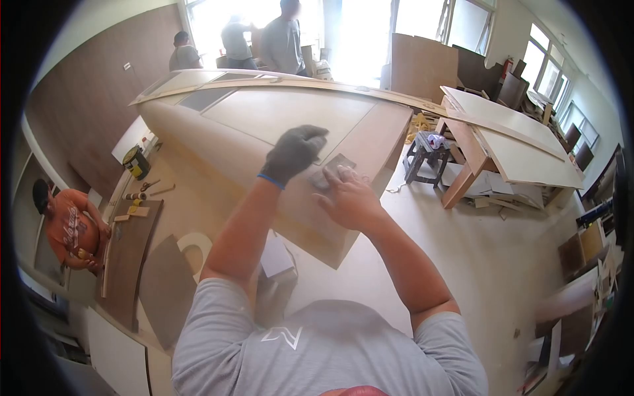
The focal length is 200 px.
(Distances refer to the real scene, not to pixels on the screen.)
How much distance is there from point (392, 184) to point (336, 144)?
1.427m

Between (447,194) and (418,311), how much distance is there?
5.632 ft

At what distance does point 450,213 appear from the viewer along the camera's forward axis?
172.1 cm

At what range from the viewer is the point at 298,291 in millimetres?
1381

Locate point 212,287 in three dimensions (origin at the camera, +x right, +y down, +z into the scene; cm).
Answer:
(-17.9, 14.5, 27.6)

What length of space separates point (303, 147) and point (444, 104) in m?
1.750

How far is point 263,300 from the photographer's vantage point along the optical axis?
1349mm

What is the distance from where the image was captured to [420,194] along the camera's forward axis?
5.801ft

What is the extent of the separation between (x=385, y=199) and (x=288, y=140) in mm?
1596

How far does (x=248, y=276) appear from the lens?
1.213 ft

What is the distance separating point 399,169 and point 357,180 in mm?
1679

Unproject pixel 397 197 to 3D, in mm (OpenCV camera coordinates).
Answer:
(708, -27, 1795)

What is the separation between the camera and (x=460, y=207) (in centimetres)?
166.7

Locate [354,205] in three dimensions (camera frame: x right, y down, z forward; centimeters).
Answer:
(6.0, 1.0, 36.3)

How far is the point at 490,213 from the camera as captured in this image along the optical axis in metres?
1.691

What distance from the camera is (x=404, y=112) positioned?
0.618 m

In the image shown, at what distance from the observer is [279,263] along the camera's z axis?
119.8cm
